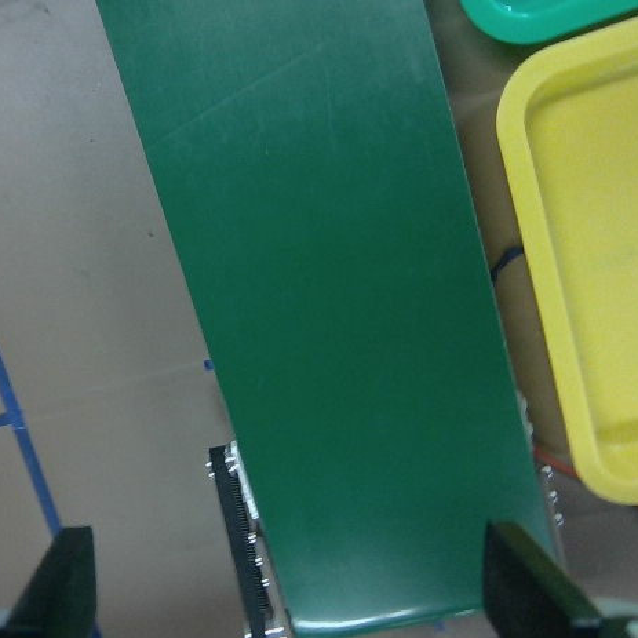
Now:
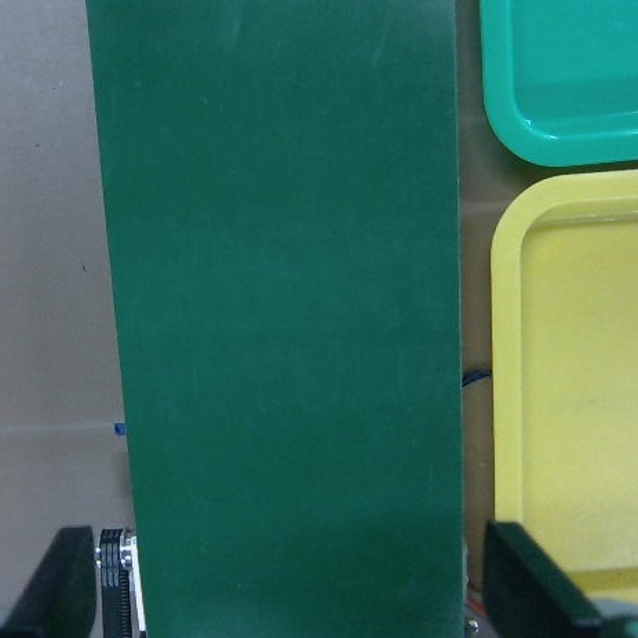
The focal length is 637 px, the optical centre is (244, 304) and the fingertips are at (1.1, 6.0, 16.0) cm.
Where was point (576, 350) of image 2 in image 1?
[604, 208]
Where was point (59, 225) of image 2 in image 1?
[123, 203]
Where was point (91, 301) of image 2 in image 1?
[161, 261]
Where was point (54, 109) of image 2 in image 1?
[98, 107]
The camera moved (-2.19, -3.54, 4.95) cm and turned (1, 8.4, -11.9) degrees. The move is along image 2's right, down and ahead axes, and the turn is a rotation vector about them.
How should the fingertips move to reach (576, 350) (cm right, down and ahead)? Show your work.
Match in image 1: (604, 208)
Lens distortion: small
Corrected for the turn = (604, 208) rotated by (-1, -8.4, 11.9) degrees = (499, 287)
Disparity in x = 499 − 576 = -77 px
Pixels from centre = 499 − 244 = 255 px
Depth = (focal length × move right − pixels from centre × move ahead) / disparity = (637 × (-2.19) − 255 × 4.95) / (-77) = (-1395.03 − 1262.25) / (-77) = -2657.28 / (-77) = 34.5 cm
Right of the camera = (x − centre x) × depth / focal length = (576 − 244) × 34.5 / 637 = 18.0 cm
Down from the camera = (y − centre y) × depth / focal length = (350 − 304) × 34.5 / 637 = 2.5 cm
From the fingertips = (right, down, depth) − fingertips = (18.0, 2.5, 34.5) − (1.1, 6.0, 16.0) = (16.9, -3.5, 18.5) cm
Would closing now pinch that exact spot? no
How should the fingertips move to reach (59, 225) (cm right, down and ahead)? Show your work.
Match in image 1: (123, 203)
Lens distortion: small
Corrected for the turn = (123, 203) rotated by (-1, -8.4, 11.9) degrees = (48, 177)
Disparity in y = 177 − 225 = -48 px
Pixels from centre = 177 − 304 = -127 px
Depth = (focal length × move down − pixels from centre × move ahead) / disparity = (637 × (-3.54) − (-127) × 4.95) / (-48) = (-2254.98 − (-628.65)) / (-48) = -1626.33 / (-48) = 33.9 cm
Right of the camera = (x − centre x) × depth / focal length = (59 − 244) × 33.9 / 637 = -9.8 cm
Down from the camera = (y − centre y) × depth / focal length = (225 − 304) × 33.9 / 637 = -4.2 cm
From the fingertips = (right, down, depth) − fingertips = (-9.8, -4.2, 33.9) − (1.1, 6.0, 16.0) = (-10.9, -10.2, 17.9) cm
Would closing now pinch that exact spot? no
